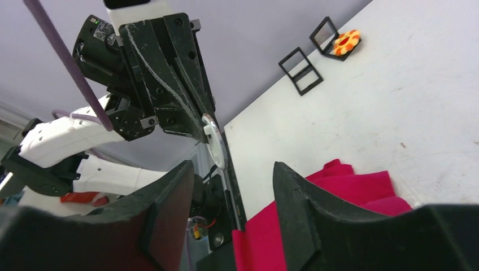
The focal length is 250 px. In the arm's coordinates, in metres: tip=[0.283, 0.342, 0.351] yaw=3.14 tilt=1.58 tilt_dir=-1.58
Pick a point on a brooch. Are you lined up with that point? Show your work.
Brooch: pixel (213, 141)
Spot straight below the gripper: (388, 267)
Offset right in the picture ≈ -0.019 m
Offset up in the picture ≈ 0.029 m
Picture right, in the arm's axes = (cos(yaw), sin(yaw)) = (cos(3.14), sin(3.14)) = (-1.000, 0.002)
Picture up, in the arm's axes = (-sin(yaw), cos(yaw)) = (-0.002, -1.000)
Move = offset right · picture right + offset up · picture up = -0.019 · (-1.000, 0.002) + 0.029 · (-0.002, -1.000) = (0.019, -0.029) m
Target = tip + move = (0.283, 0.342) + (0.019, -0.029) = (0.302, 0.313) m
Length of the move = √(0.019² + (-0.029)²) = 0.035 m
Lined up (within 0.02 m)? 0.035 ≥ 0.02, so no
